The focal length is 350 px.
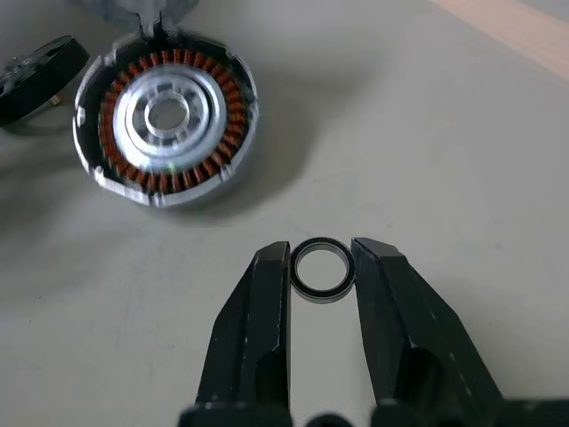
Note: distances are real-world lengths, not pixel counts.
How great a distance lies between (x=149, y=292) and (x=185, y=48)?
0.422 ft

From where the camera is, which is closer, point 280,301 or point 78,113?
point 280,301

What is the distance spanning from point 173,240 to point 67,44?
5.81 inches

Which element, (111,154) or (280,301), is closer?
(280,301)

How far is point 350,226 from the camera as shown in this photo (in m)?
0.17

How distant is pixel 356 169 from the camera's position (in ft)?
0.61

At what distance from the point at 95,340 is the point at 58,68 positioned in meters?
0.16

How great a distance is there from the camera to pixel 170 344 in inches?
5.98

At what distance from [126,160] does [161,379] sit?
4.11 inches

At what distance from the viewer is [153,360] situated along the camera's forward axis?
150 mm

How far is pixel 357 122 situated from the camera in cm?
20.3

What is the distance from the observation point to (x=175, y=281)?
166 millimetres

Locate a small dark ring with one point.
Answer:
(320, 269)

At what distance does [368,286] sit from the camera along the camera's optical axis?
86mm

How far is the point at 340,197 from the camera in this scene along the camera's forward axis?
179mm

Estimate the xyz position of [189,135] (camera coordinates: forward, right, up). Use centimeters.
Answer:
(17.5, -4.5, 3.9)

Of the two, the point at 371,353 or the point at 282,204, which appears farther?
the point at 282,204

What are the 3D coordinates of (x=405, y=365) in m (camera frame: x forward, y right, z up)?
(0.064, 0.023, -0.028)
